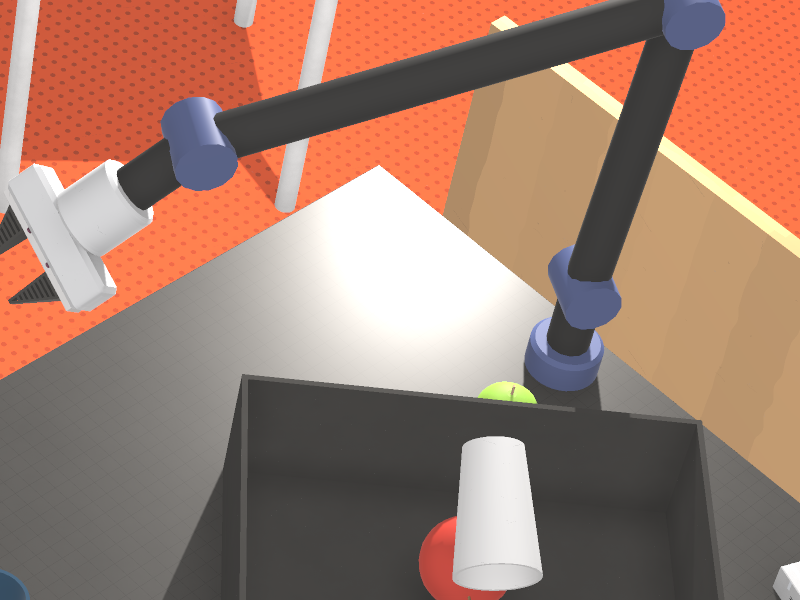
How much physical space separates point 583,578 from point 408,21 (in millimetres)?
2005

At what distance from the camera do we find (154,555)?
271.9cm

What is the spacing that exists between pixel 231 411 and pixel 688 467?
1.336 feet

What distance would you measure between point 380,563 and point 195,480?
0.584 feet

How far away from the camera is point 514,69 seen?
2637 millimetres

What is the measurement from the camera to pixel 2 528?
271.1 centimetres

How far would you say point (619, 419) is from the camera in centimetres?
276.3

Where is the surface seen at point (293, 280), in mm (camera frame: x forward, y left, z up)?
(2981, 99, 18)

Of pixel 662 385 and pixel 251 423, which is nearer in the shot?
pixel 251 423

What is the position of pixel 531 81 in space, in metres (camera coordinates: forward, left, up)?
(3.127, -0.128, 0.212)

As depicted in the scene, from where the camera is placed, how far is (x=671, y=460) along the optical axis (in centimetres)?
280.2

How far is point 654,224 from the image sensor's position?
309.0 centimetres

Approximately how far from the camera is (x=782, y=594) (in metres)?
2.80

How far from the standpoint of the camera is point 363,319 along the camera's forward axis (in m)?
2.96

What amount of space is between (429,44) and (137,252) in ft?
2.10

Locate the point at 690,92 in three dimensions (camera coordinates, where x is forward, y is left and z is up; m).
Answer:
(4.670, -0.422, 0.301)

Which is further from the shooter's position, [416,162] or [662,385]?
[416,162]

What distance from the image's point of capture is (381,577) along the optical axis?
107.92 inches

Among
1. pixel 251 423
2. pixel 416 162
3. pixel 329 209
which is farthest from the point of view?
pixel 416 162

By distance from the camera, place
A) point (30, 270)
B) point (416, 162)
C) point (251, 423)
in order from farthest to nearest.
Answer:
point (416, 162), point (30, 270), point (251, 423)

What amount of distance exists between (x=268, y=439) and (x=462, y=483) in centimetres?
20.4

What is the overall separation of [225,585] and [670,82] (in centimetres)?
56.1

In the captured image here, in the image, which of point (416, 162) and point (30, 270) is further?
point (416, 162)
